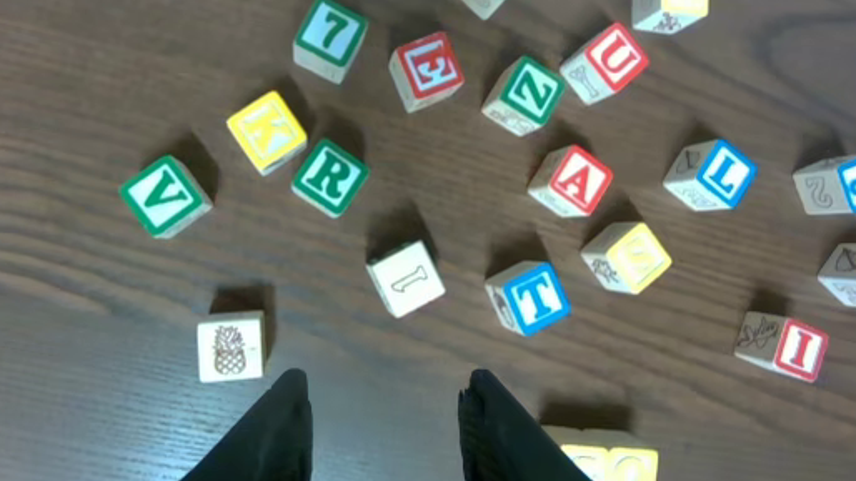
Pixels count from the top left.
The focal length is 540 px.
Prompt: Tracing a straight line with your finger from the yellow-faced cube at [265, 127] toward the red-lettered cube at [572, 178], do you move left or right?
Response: Right

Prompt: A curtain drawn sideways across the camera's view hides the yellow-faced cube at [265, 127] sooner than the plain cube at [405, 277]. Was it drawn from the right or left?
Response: Left

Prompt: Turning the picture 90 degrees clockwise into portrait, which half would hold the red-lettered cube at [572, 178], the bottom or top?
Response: Bottom

